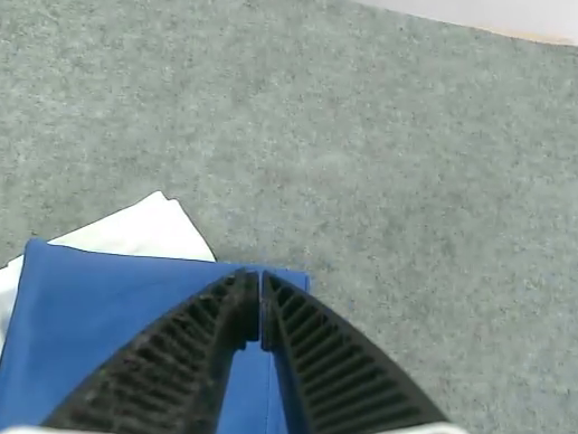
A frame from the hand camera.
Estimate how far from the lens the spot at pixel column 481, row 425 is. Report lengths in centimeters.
35.6

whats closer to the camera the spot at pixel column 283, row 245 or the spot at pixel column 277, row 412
spot at pixel column 277, row 412

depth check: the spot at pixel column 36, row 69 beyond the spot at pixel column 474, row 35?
nope

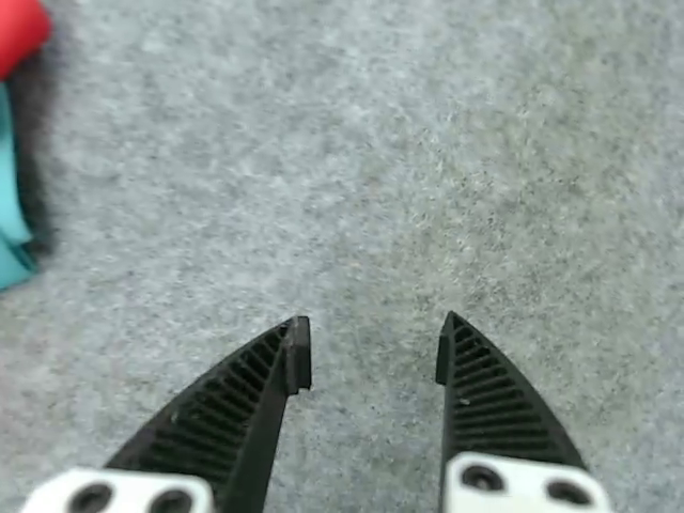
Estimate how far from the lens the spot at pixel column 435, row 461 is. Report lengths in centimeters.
16.2

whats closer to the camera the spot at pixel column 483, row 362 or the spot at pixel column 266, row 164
spot at pixel column 483, row 362

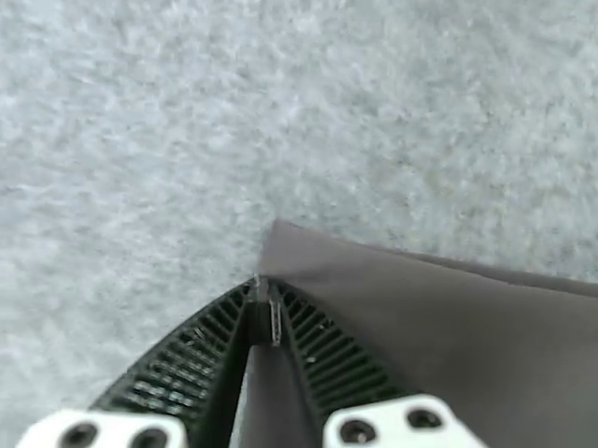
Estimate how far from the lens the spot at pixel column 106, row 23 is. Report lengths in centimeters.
11.6

